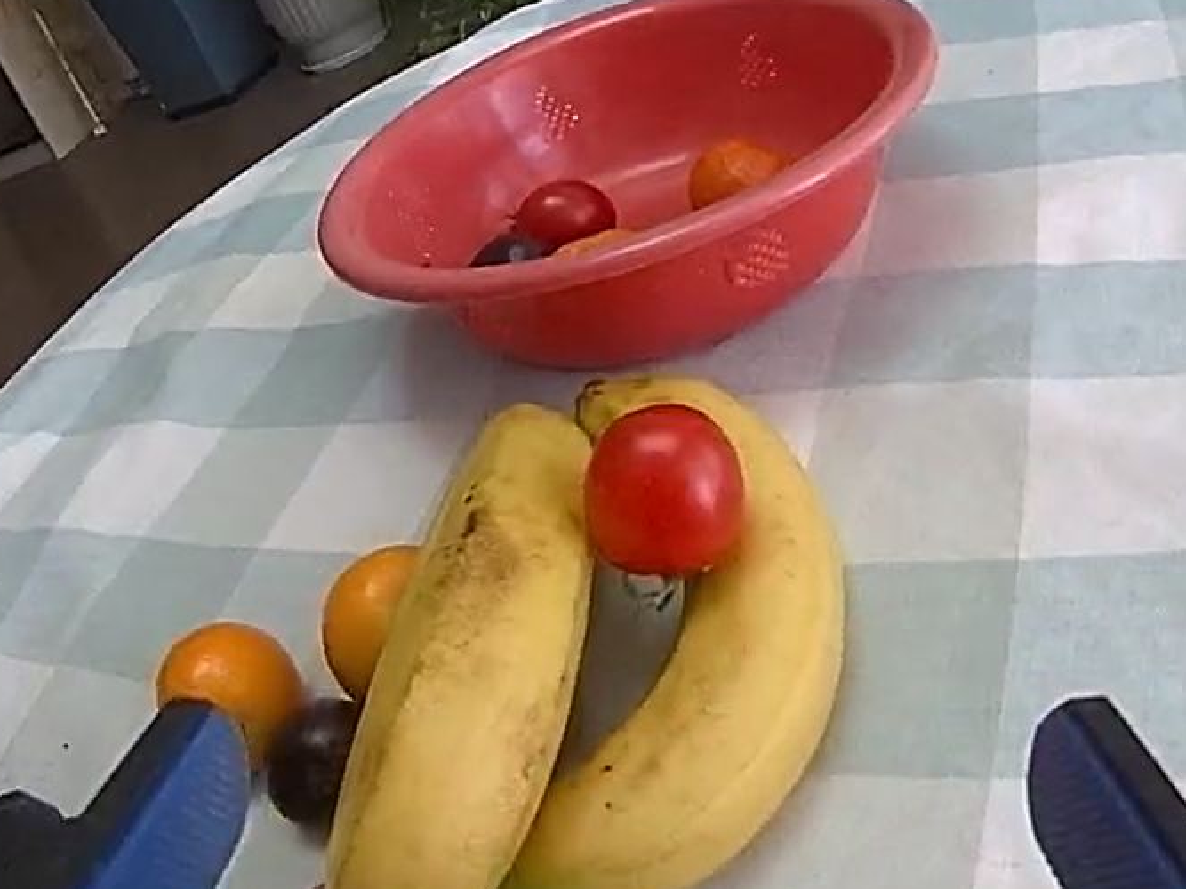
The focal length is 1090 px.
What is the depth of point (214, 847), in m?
0.097
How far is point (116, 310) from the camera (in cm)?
47.9
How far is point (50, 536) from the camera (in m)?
0.350
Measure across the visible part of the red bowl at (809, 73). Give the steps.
True size ≈ 15.9 cm
Edges: (344, 279), (926, 91)
Size in the image = sqrt((926 - 344)^2 + (279 - 91)^2) = 612 px
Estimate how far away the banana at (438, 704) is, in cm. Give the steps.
True size ≈ 3.2 cm
Edges: (373, 683), (558, 745)
Size in the image = sqrt((558 - 373)^2 + (745 - 683)^2) = 195 px
Distance from the camera = focal length * true size / size in the image = 1090 * 3.2 / 195 = 17.9 cm
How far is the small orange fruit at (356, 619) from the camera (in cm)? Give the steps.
True size ≈ 2.9 cm
Edges: (335, 677), (383, 548)
Size in the image = sqrt((383 - 335)^2 + (677 - 548)^2) = 138 px
Distance from the camera = focal length * true size / size in the image = 1090 * 2.9 / 138 = 22.9 cm
